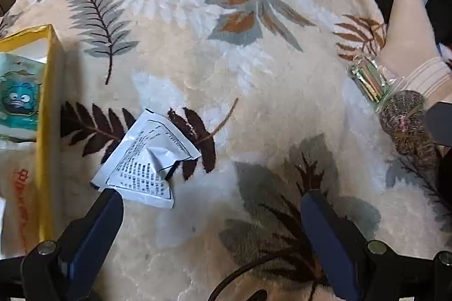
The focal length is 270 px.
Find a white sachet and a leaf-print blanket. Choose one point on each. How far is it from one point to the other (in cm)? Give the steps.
White sachet: at (144, 160), depth ≈ 19.2 cm
Leaf-print blanket: at (259, 67), depth ≈ 26.6 cm
Gap across the image ≈ 12.6 cm
Depth gap = 26.6 − 19.2 = 7.4 cm
Straight-line distance = √(gap across the image² + depth gap²) = √(12.6² + 7.4²) = 14.6 cm
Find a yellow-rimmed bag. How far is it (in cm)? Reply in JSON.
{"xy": [45, 129], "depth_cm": 17.8}
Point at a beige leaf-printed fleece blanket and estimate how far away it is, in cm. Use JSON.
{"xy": [215, 67], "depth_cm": 26.0}
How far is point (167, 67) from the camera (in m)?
0.256
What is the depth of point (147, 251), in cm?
17.8
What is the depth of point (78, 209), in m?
0.188
